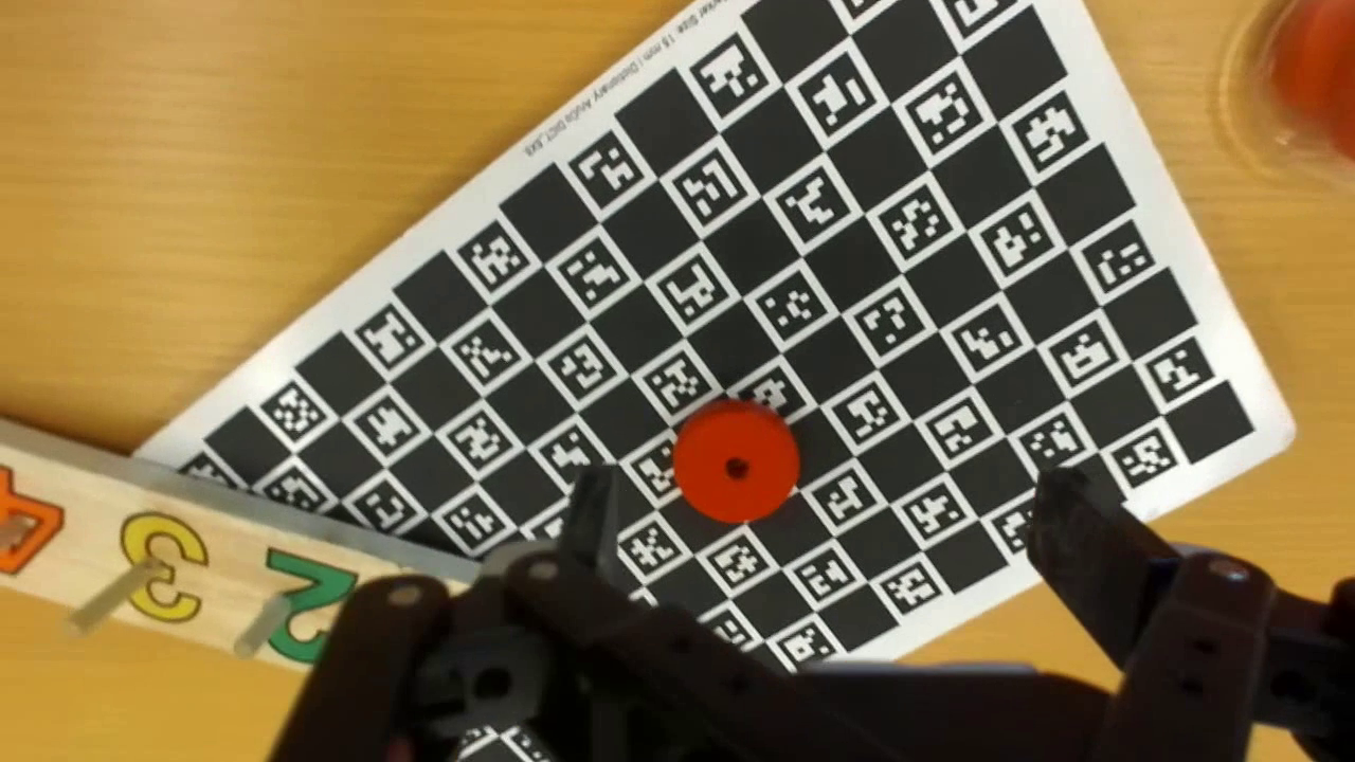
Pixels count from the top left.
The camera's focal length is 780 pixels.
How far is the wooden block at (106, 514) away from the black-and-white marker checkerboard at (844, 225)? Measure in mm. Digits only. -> 232
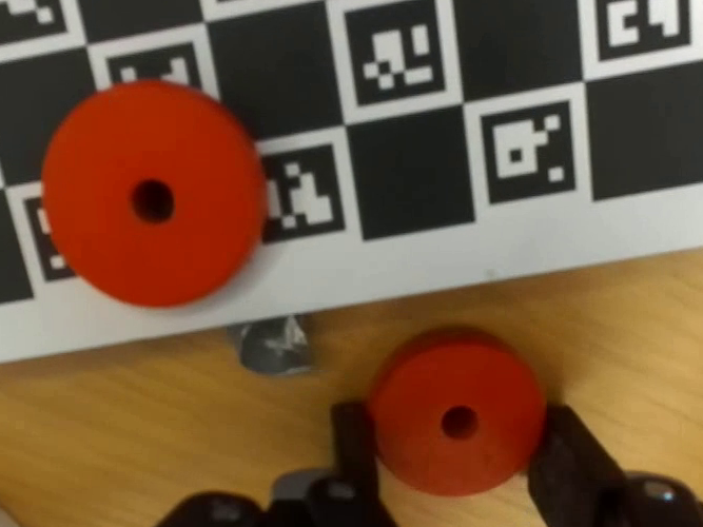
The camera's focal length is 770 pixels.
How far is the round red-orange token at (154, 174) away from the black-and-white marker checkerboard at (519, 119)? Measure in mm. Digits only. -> 61
